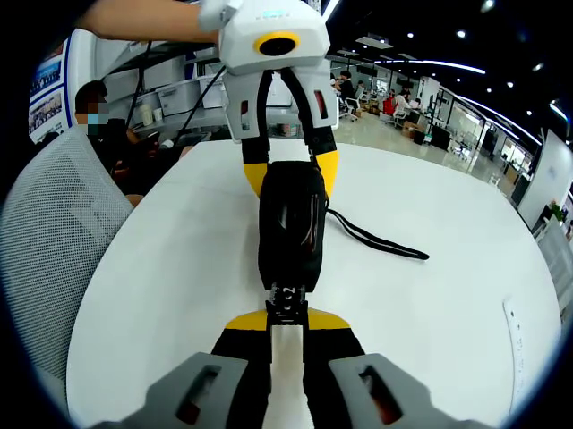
The width of the tape measure is 41 mm.
In this image, the depth of the hook is roughly 108 mm.
The estimated depth of the tape measure from the camera is 112 mm.
The physical length of the tape measure comes to roughly 86 mm.
